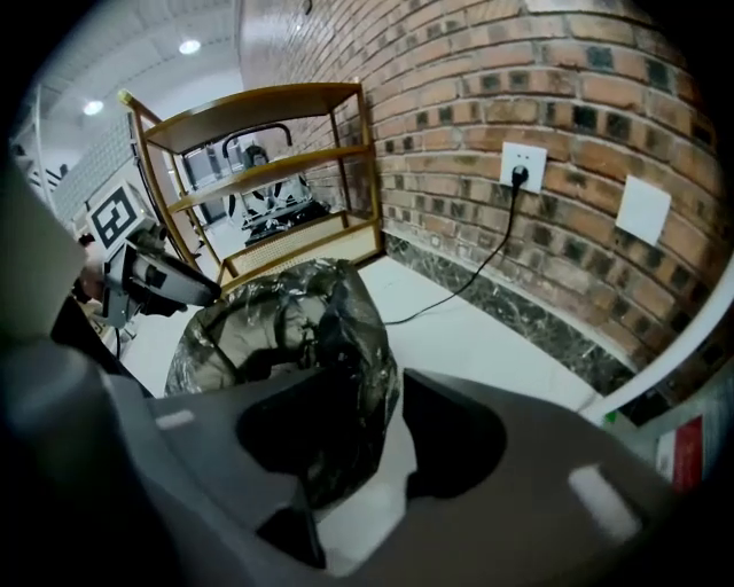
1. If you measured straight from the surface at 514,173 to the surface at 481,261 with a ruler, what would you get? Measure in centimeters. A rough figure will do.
24 centimeters
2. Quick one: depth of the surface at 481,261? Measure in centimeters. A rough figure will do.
42 centimeters
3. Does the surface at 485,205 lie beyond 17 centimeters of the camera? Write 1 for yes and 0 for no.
1
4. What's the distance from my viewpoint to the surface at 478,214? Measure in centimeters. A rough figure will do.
37 centimeters
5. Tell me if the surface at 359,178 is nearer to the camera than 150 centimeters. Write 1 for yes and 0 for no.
1
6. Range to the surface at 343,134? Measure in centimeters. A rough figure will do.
63 centimeters
